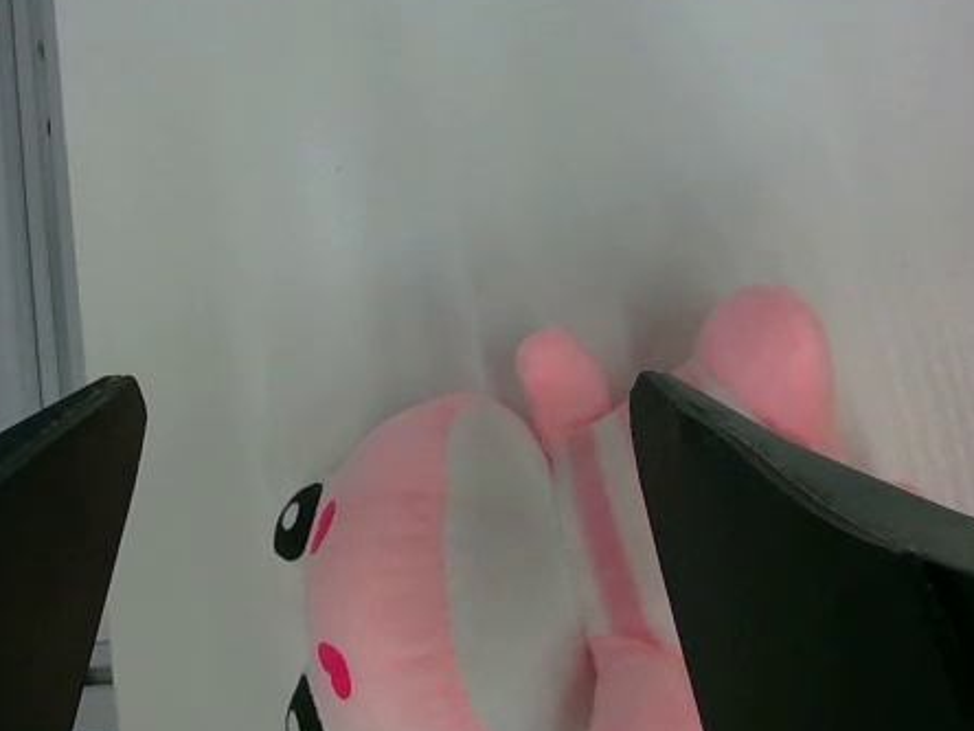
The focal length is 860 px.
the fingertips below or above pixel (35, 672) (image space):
above
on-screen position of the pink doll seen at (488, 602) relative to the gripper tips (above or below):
below
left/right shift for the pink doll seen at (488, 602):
1.1 in to the right
